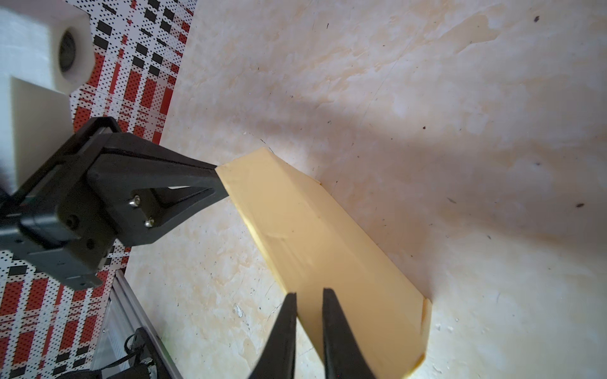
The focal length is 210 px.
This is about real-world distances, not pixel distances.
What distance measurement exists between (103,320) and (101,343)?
0.162 feet

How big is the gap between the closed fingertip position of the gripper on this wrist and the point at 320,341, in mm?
14

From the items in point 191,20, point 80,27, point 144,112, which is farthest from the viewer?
point 191,20

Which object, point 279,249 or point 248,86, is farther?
point 248,86

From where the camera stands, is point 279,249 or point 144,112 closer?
point 279,249

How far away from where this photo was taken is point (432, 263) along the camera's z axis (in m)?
0.179

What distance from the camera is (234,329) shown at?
0.295 metres

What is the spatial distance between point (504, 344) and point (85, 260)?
0.279 metres

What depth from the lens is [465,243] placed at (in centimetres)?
16.8

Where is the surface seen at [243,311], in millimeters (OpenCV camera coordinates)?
(-88, 163, 291)

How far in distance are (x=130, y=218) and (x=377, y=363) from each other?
16.8 cm

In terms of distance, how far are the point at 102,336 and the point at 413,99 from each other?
33.44 inches

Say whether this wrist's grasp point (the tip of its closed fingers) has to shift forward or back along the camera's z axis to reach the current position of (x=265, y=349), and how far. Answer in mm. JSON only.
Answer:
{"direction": "back", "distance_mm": 29}

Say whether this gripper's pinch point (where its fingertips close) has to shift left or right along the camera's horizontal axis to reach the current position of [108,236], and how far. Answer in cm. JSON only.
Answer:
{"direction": "left", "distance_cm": 13.5}

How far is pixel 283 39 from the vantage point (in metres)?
0.327

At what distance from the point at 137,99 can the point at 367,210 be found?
0.620 meters

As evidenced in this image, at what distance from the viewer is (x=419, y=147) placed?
0.646ft

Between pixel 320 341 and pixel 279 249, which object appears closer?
pixel 320 341

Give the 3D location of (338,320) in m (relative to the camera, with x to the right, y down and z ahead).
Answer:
(0.011, 0.044, 0.074)

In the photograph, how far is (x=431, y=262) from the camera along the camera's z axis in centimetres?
17.9

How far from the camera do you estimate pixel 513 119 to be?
16.3 centimetres

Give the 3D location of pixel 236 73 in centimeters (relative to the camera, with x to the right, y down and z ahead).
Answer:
(-13.0, -18.9, 38.6)

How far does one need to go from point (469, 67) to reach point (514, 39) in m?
0.032

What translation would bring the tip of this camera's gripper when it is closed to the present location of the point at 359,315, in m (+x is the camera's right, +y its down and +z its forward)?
(0.025, 0.005, 0.003)

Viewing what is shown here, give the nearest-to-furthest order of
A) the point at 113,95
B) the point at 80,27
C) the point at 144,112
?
the point at 80,27 → the point at 113,95 → the point at 144,112

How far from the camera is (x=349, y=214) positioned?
0.739 feet

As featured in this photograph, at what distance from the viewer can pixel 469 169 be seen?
0.571 feet
